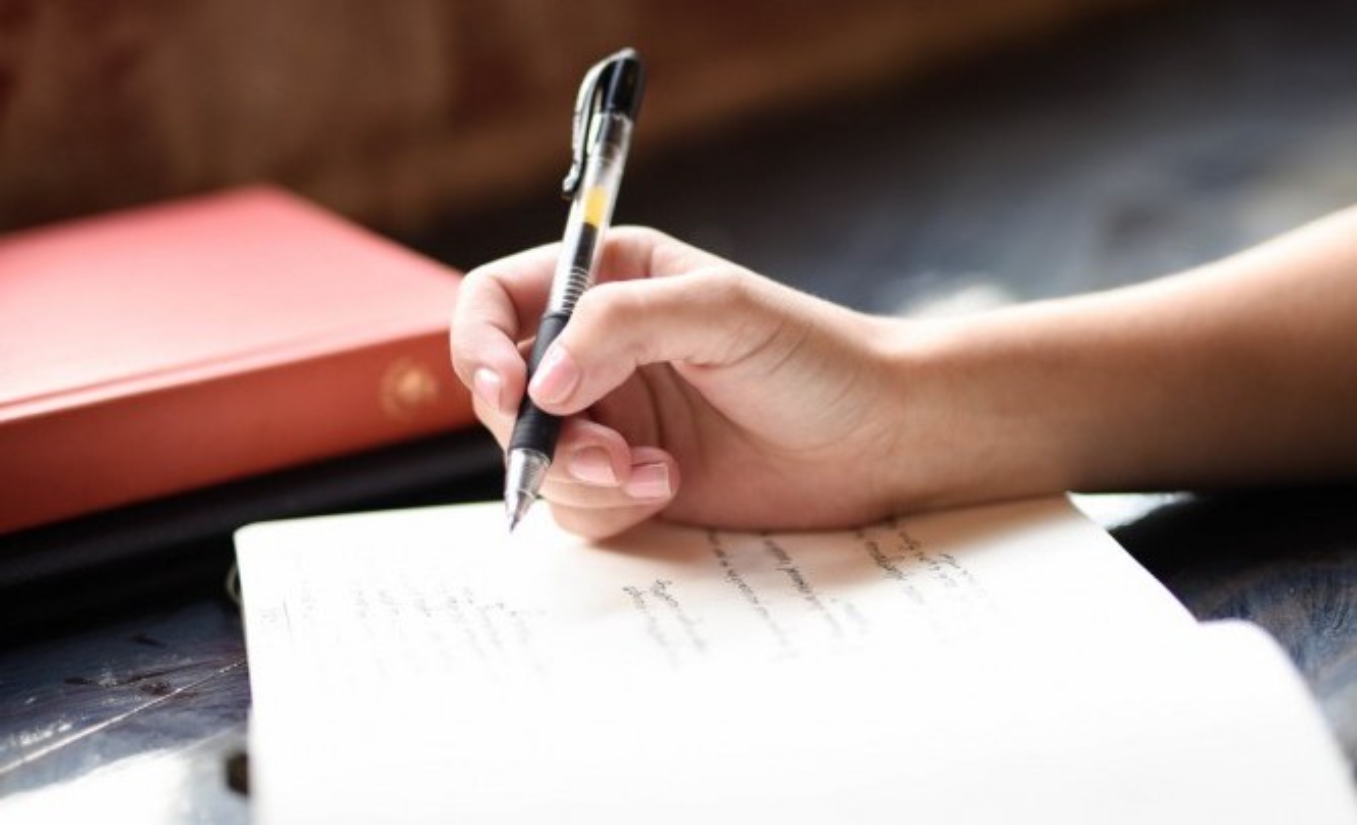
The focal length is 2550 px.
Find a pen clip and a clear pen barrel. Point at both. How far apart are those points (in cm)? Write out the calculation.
Pen clip: pixel (595, 100), depth ~ 74.2 cm
Clear pen barrel: pixel (591, 210), depth ~ 71.8 cm
Offset across the image ~ 3.4 cm
Depth offset = 74.2 - 71.8 = 2.4 cm
Distance = sqrt(offset across the image**2 + depth offset**2) = sqrt(3.4**2 + 2.4**2) = 4.2 cm
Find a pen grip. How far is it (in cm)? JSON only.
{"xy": [528, 412], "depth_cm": 67.4}
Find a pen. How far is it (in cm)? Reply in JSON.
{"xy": [577, 249], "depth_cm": 71.0}
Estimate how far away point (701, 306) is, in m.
0.67
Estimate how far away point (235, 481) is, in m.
0.74
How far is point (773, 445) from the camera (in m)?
0.72
